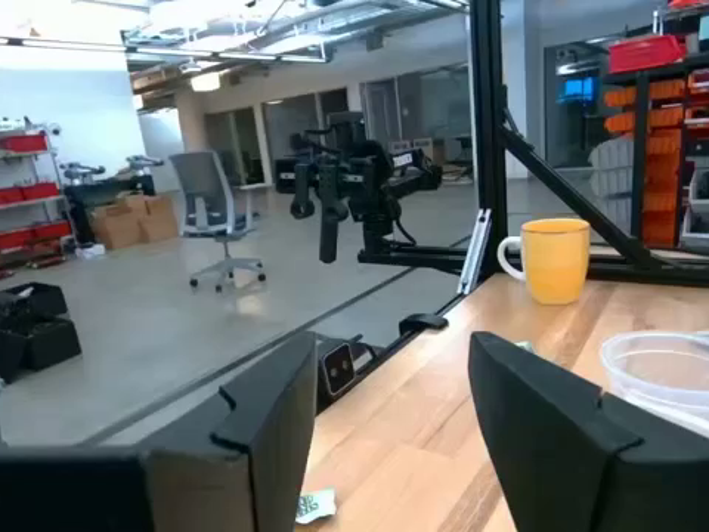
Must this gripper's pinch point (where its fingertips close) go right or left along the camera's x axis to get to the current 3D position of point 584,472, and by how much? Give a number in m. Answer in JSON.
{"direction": "right", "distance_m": 0.023}

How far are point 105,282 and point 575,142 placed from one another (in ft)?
15.508

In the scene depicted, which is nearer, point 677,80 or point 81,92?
point 677,80

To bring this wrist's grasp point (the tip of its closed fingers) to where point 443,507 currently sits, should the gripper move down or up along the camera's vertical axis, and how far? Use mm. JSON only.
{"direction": "down", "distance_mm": 145}

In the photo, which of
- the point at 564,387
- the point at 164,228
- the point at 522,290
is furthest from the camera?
the point at 164,228

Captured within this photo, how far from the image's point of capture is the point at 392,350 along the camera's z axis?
0.563 m

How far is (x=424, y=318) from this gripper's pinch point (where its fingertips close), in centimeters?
52.7

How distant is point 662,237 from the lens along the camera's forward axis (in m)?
2.399

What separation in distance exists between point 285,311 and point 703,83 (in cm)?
249.3

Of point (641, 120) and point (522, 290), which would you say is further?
point (641, 120)

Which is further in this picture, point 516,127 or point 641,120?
point 641,120

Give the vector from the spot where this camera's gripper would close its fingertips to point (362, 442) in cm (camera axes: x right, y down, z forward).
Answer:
(-0.2, 13.0, 29.2)

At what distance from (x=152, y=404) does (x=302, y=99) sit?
4080mm

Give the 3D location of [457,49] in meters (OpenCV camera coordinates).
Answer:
(1.072, -2.271, 5.027)

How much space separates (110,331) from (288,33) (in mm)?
3771

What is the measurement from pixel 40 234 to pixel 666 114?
206.10 inches

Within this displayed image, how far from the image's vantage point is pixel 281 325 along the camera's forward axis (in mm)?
2857

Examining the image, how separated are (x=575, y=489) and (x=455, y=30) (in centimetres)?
560.8

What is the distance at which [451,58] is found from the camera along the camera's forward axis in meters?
5.051

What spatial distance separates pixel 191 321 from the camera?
3135mm

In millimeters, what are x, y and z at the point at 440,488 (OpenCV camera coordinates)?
(62, 160, 342)

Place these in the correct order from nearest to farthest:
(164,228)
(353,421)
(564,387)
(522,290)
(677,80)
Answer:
1. (564,387)
2. (353,421)
3. (522,290)
4. (677,80)
5. (164,228)

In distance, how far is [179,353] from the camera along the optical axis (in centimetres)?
261.4

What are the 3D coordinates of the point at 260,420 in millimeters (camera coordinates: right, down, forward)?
(-13, 21, 65)

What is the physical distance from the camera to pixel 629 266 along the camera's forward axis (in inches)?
27.21

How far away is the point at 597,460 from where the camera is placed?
0.061 m

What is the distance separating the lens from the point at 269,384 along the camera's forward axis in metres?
0.076
